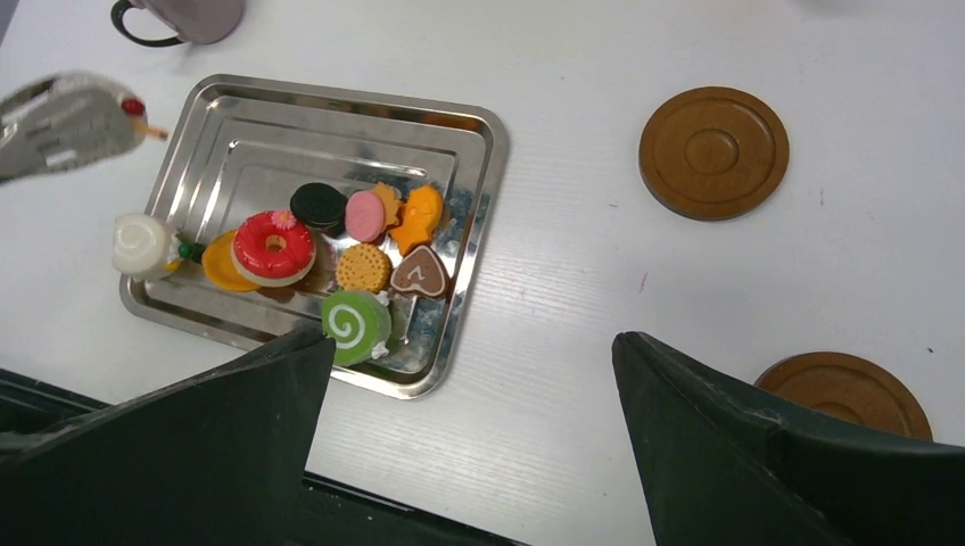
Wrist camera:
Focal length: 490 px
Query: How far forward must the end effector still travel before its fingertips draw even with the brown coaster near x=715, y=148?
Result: 238 millimeters
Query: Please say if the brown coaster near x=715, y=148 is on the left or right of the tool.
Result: right
